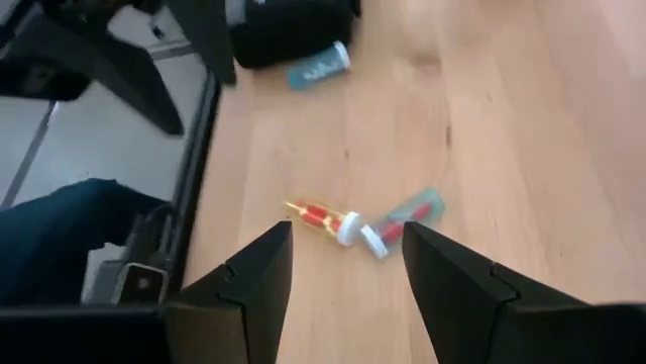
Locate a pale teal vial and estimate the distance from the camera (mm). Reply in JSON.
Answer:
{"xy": [318, 69], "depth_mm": 333}

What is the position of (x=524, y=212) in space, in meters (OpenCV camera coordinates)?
(0.149, 0.023, 0.240)

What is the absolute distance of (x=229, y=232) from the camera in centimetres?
29.4

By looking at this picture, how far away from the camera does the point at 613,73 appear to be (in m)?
0.268

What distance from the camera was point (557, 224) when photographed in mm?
232

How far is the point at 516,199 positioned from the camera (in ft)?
0.805

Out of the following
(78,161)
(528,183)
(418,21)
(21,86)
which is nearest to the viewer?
(21,86)

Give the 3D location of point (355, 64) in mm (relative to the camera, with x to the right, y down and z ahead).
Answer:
(35, -121, 339)

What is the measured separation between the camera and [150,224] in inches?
11.12

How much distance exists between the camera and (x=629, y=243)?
8.56 inches

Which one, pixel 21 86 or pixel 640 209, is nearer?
pixel 21 86

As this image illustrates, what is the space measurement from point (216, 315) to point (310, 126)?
0.933 feet

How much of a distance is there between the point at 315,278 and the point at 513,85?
23.7cm

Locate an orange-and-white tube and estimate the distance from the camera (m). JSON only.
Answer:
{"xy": [318, 215], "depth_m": 0.276}

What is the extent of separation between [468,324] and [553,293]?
17mm

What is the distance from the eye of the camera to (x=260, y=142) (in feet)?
1.076

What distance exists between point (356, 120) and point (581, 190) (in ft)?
0.604

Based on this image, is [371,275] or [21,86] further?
[371,275]

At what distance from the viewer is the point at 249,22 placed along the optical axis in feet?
1.037
